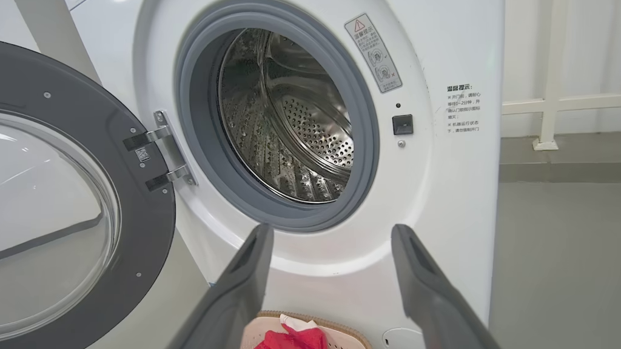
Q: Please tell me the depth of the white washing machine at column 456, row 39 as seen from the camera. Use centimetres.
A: Depth: 24.5 centimetres.
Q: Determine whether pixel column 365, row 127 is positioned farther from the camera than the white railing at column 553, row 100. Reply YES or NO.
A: NO
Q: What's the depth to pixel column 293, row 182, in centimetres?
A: The depth is 71.1 centimetres.
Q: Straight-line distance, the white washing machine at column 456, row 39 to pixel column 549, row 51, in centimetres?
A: ~76.5 centimetres
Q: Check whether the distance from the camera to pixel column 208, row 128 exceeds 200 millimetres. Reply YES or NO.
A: YES
